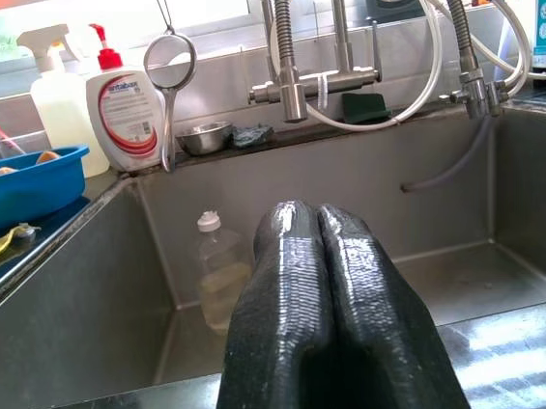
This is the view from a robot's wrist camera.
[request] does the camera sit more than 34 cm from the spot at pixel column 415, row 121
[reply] Yes.
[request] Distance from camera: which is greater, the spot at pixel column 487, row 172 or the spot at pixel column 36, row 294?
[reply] The spot at pixel column 487, row 172.
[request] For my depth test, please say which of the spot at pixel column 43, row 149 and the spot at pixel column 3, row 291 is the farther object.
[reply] The spot at pixel column 43, row 149.
